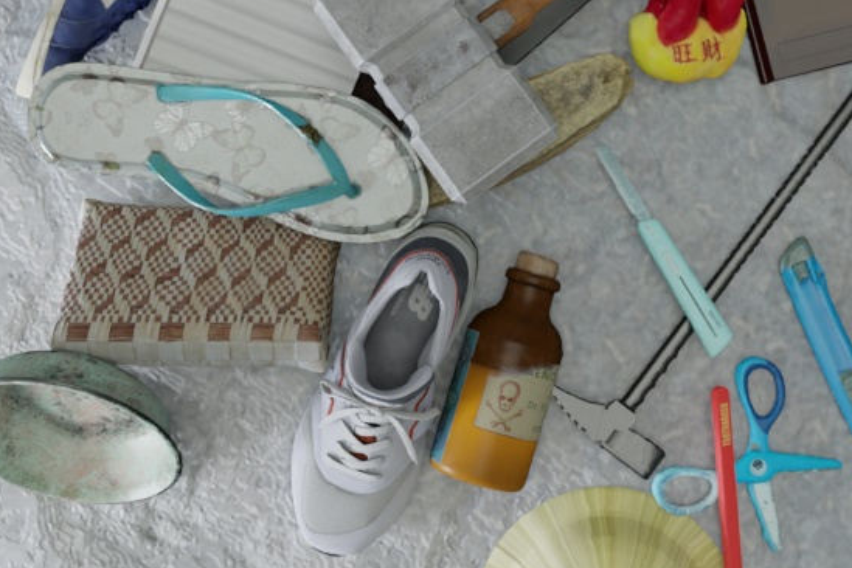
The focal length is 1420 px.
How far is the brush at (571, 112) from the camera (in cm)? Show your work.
Opposite edges: (430, 205), (627, 62)
Real span across the line of sight ≈ 17.0 cm
Span in the image = sqrt((627 - 430)^2 + (205 - 62)^2) = 243 px
Depth = focal length * real span / span in the image = 1420 * 17.0 / 243 = 99.3 cm
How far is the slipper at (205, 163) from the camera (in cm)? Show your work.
Opposite edges: (30, 100), (427, 191)
Real span across the line of sight ≈ 26.6 cm
Span in the image = sqrt((427 - 30)^2 + (191 - 100)^2) = 407 px
Depth = focal length * real span / span in the image = 1420 * 26.6 / 407 = 92.8 cm
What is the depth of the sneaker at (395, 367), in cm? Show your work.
Opposite edges: (460, 228), (315, 548)
Real span across the line of sight ≈ 23.1 cm
Span in the image = sqrt((460 - 315)^2 + (548 - 228)^2) = 351 px
Depth = focal length * real span / span in the image = 1420 * 23.1 / 351 = 93.5 cm
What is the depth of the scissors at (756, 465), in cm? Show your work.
Opposite edges: (779, 368), (669, 512)
Real span across the line of sight ≈ 12.6 cm
Span in the image = sqrt((779 - 669)^2 + (512 - 368)^2) = 181 px
Depth = focal length * real span / span in the image = 1420 * 12.6 / 181 = 98.9 cm
